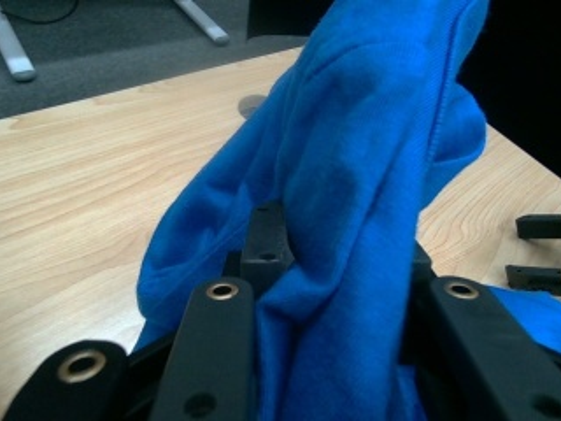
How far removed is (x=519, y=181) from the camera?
1.366 ft

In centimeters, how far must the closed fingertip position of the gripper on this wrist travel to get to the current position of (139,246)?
20.9

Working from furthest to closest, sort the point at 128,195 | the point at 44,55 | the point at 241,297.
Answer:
1. the point at 44,55
2. the point at 128,195
3. the point at 241,297

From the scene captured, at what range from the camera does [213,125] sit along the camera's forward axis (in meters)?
0.381

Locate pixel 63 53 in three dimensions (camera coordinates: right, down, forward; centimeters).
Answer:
(-79.1, -57.3, 138.2)

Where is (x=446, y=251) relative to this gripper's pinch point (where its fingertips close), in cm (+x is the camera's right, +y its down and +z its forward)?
(13.7, 2.9, 22.4)

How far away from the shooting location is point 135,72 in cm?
138.9

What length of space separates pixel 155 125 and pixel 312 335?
336 mm

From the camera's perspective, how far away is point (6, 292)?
0.249 metres

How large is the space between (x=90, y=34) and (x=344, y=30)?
5.631ft

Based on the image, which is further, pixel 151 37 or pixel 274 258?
pixel 151 37

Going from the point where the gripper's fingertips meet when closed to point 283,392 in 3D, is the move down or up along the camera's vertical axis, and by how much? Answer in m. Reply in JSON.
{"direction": "down", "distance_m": 0.028}

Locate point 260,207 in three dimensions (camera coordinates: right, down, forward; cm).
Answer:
(-0.5, -0.1, 10.1)

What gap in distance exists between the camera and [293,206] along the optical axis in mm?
90

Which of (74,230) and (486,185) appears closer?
(74,230)

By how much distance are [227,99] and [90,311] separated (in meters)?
0.254

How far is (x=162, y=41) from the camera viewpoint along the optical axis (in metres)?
1.539

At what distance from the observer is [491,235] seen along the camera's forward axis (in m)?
0.359

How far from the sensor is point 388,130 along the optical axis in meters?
0.075

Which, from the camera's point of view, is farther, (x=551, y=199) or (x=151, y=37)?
(x=151, y=37)

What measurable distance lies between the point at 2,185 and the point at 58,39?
4.688 feet

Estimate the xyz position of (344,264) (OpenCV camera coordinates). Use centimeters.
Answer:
(1.2, 1.0, 7.3)

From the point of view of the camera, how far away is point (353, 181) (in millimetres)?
74

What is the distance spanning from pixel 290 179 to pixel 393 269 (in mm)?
36

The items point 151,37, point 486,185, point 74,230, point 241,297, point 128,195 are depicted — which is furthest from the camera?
point 151,37

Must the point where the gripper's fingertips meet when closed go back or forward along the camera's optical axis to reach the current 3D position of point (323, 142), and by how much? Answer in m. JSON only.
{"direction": "back", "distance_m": 0.030}

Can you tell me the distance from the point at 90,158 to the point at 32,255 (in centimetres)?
9.8
